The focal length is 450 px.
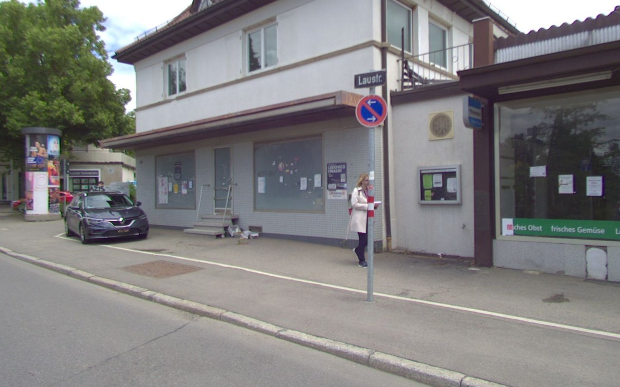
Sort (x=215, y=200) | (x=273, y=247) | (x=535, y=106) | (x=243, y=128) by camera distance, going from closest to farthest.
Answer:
(x=535, y=106)
(x=273, y=247)
(x=243, y=128)
(x=215, y=200)

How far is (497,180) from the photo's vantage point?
8.09 metres

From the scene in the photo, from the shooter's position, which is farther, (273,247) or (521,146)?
(273,247)

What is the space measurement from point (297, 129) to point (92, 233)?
252 inches

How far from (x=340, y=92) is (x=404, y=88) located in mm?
1506

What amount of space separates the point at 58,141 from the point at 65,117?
1360 millimetres

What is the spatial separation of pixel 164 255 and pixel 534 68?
805 centimetres

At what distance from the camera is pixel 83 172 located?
1451 inches

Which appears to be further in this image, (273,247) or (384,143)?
(273,247)

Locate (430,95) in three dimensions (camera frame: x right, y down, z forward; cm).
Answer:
(260, -205, 964)

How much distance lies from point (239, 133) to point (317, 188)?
3.27 metres

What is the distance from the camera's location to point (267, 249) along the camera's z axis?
10.5m

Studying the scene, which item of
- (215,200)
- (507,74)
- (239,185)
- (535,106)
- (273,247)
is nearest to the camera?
(507,74)

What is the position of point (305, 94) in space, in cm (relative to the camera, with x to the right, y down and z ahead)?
(-12, -241, 1126)

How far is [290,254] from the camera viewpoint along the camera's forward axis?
9.99m

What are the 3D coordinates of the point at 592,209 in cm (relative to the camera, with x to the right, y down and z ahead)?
(930, 52, 1480)

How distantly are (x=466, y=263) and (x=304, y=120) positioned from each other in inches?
188

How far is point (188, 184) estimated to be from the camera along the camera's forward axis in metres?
14.8

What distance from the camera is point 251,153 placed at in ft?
41.5

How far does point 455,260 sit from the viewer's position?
8855 millimetres

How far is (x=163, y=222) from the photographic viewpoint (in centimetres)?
1594

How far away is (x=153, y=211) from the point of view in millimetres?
16435

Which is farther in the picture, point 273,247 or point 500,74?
point 273,247
